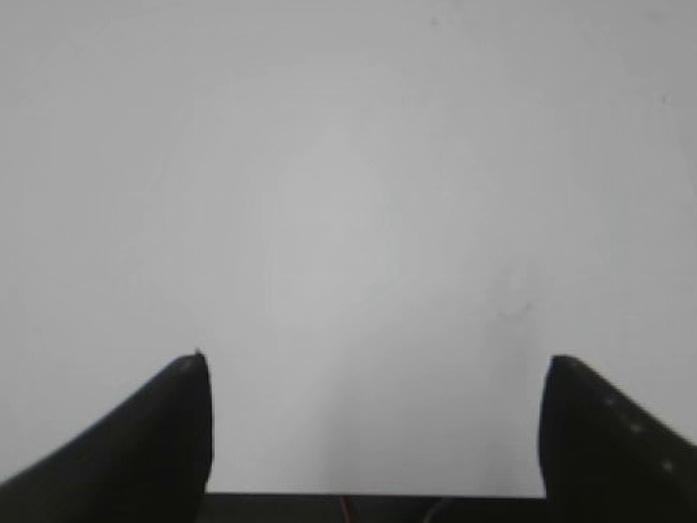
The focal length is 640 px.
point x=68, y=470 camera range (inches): 3
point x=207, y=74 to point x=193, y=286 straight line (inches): 4
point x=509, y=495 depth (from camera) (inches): 11
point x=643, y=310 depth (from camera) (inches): 12
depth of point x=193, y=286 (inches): 12
